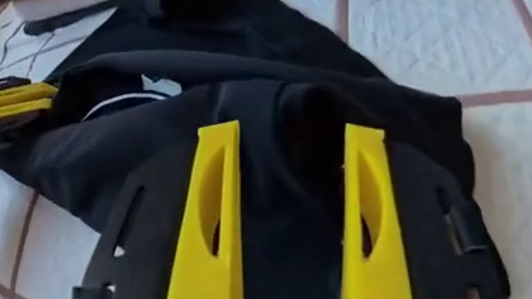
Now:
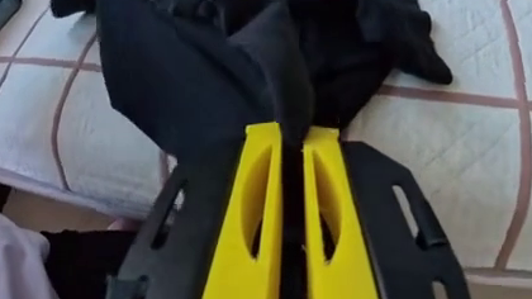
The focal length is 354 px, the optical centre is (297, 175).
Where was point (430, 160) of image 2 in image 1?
out of view
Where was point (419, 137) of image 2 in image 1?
out of view
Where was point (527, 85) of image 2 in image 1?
out of view
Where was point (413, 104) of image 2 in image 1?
out of view
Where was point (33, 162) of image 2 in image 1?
out of view
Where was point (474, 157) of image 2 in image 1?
out of view
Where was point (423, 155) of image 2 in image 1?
out of view
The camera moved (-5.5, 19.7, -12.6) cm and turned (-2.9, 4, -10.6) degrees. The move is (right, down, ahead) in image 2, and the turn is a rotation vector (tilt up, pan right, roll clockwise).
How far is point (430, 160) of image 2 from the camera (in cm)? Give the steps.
Same point in image 1: out of view, so can't triangulate
Depth ≈ 30.0 cm
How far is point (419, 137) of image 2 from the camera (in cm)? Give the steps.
Same point in image 1: out of view, so can't triangulate
Depth ≈ 30.6 cm
